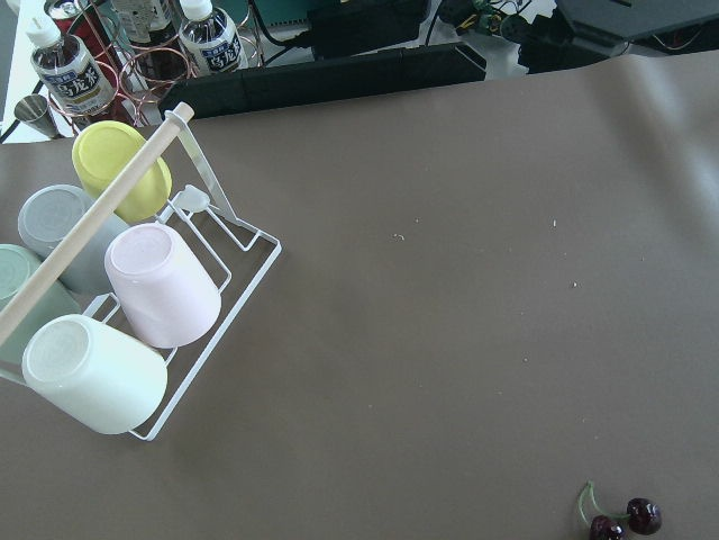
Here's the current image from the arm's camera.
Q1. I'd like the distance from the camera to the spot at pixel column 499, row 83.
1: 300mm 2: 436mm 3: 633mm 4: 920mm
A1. 3

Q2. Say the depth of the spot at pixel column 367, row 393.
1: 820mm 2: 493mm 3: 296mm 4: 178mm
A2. 2

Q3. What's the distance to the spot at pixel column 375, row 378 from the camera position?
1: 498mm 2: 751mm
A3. 1

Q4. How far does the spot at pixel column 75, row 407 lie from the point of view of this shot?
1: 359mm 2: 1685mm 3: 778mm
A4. 1

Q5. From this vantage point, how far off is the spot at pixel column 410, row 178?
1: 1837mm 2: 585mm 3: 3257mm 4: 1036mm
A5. 2

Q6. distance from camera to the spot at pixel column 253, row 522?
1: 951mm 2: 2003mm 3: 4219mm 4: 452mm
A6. 4

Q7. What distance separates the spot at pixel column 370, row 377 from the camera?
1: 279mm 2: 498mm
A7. 2

